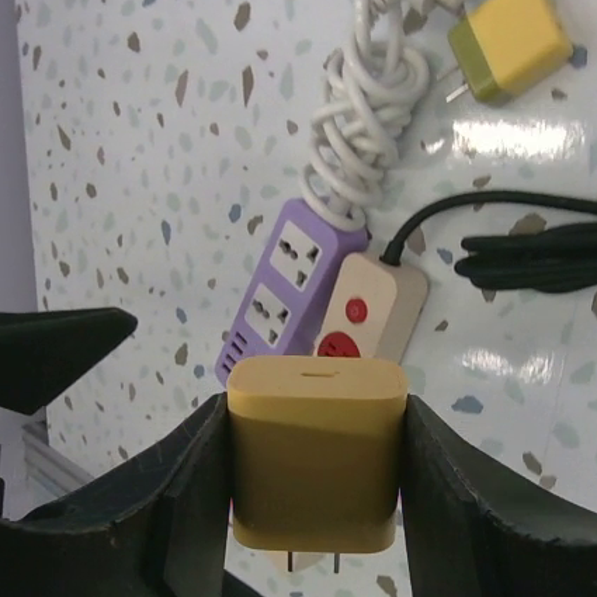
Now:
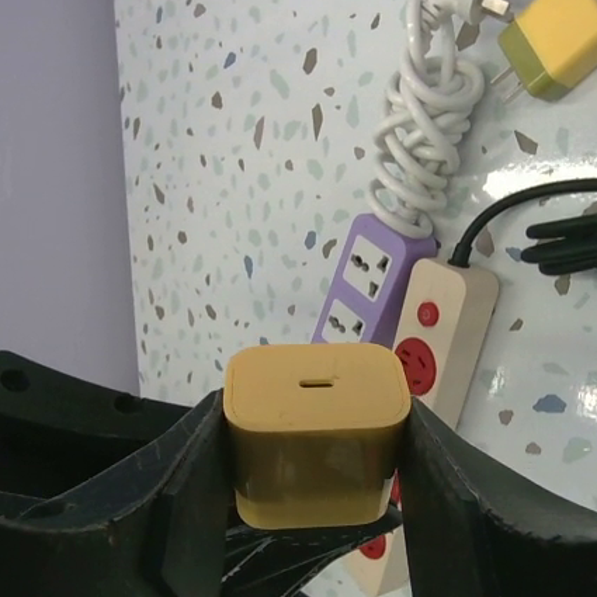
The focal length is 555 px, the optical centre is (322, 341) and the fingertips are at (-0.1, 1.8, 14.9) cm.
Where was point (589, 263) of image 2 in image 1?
[521, 284]
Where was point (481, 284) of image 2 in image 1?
[411, 285]
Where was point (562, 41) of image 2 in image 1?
[512, 50]
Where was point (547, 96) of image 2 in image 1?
[490, 101]
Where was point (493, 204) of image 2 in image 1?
[429, 205]
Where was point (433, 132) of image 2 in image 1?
[373, 124]
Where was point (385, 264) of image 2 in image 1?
[315, 255]
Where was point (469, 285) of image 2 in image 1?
[400, 287]
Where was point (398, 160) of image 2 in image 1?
[334, 147]
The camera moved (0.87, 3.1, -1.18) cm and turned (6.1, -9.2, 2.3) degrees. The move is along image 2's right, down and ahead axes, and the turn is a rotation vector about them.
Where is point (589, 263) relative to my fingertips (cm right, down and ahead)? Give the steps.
Match in image 1: (521, 284)
Lens distortion: small
With the camera's turn undone = (521, 284) rotated by (-6.1, 9.2, -2.3) degrees = (626, 331)
Parallax in y = 331 − 263 = 68 px
Pixels from centre = 331 − 341 = -10 px
Depth = (focal length × move down − pixels from centre × move ahead) ÷ parallax = (555 × 3.1 − (-10) × (-1.18)) ÷ 68 = (1720.5 − 11.8) ÷ 68 = 1708.7 ÷ 68 = 25.1 cm
Right of the camera = (x − centre x) × depth ÷ focal length = (589 − 322) × 25.1 ÷ 555 = 12.1 cm
Down from the camera = (y − centre y) × depth ÷ focal length = (263 − 341) × 25.1 ÷ 555 = -3.5 cm
From the fingertips = (right, down, depth) − fingertips = (12.1, -3.5, 25.1) − (-0.1, 1.8, 14.9) = (12.2, -5.3, 10.2) cm
Between the fingers? no
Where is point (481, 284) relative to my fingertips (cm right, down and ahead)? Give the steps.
Match in image 1: (411, 285)
Lens distortion: small
With the camera's turn undone = (411, 285) rotated by (-6.1, 9.2, -2.3) degrees = (504, 338)
Parallax in y = 338 − 284 = 54 px
Pixels from centre = 338 − 341 = -3 px
Depth = (focal length × move down − pixels from centre × move ahead) ÷ parallax = (555 × 3.1 − (-3) × (-1.18)) ÷ 54 = (1720.5 − 3.54) ÷ 54 = 1716.96 ÷ 54 = 31.8 cm
Right of the camera = (x − centre x) × depth ÷ focal length = (481 − 322) × 31.8 ÷ 555 = 9.1 cm
Down from the camera = (y − centre y) × depth ÷ focal length = (284 − 341) × 31.8 ÷ 555 = -3.3 cm
From the fingertips = (right, down, depth) − fingertips = (9.1, -3.3, 31.8) − (-0.1, 1.8, 14.9) = (9.2, -5.1, 16.9) cm
Between the fingers? no
